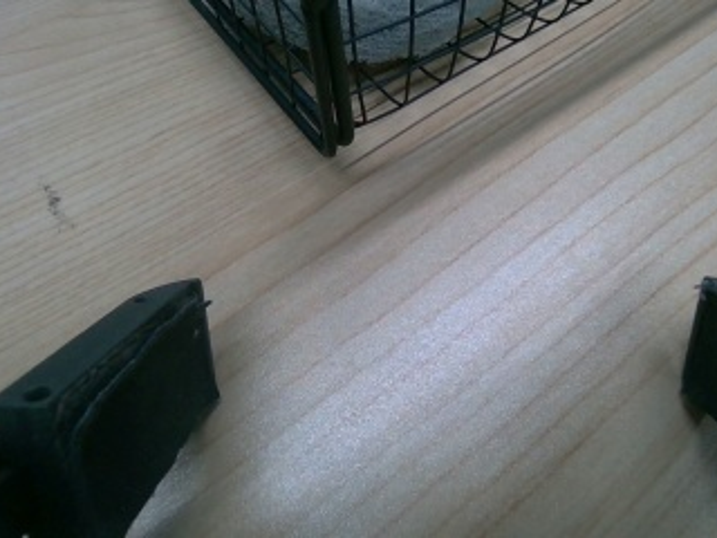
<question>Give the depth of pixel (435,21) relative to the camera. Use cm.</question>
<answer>12.3 centimetres, roughly.</answer>
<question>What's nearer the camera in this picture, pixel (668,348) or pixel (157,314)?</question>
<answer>Pixel (157,314), by the look of it.</answer>
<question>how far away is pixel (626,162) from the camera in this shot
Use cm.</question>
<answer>Somewhere near 11.7 centimetres.</answer>
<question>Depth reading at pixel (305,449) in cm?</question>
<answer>Close to 9.4 centimetres.</answer>
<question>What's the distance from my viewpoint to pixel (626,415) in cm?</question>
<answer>Estimated at 9.1 centimetres.</answer>
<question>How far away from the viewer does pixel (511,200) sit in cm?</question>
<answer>Close to 11.5 centimetres.</answer>
